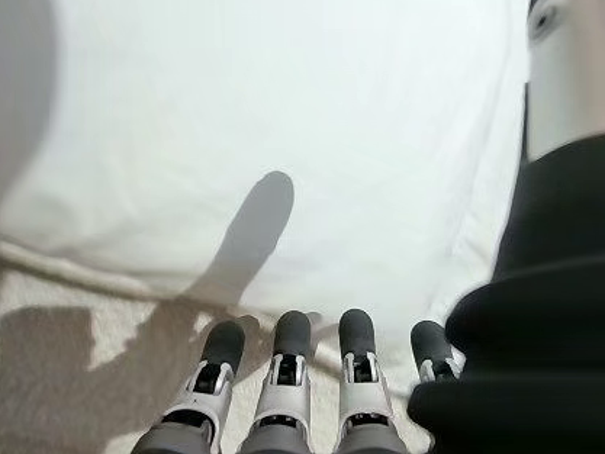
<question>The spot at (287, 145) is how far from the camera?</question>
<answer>Estimated at 0.197 m.</answer>
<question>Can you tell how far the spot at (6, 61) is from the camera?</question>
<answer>That's 0.156 m.</answer>
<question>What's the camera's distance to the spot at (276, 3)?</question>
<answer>Depth: 0.212 m.</answer>
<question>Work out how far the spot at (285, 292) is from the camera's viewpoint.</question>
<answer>Around 0.206 m.</answer>
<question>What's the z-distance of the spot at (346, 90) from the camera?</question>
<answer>I'd say 0.218 m.</answer>
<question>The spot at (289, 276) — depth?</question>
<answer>Around 0.207 m.</answer>
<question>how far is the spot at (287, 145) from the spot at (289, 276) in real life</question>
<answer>Straight line: 0.060 m.</answer>
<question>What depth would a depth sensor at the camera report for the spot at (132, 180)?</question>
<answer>About 0.183 m.</answer>
